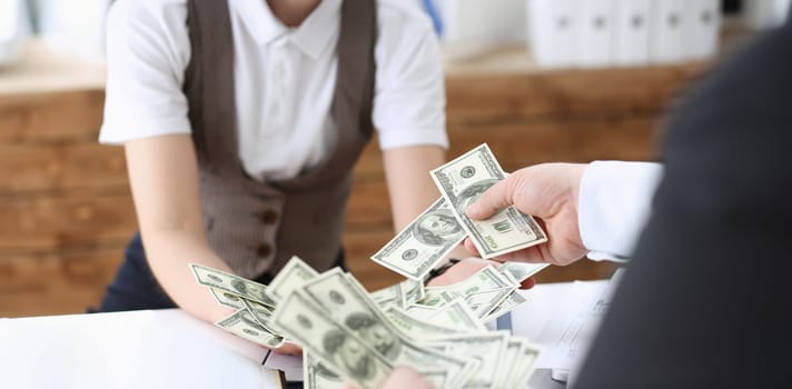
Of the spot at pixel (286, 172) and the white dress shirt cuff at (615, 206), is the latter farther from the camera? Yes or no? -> No.
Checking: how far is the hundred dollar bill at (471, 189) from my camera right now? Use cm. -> 172.8
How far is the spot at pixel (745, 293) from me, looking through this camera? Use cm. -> 111.7
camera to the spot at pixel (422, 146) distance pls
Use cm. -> 195.6
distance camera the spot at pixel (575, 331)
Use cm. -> 166.2
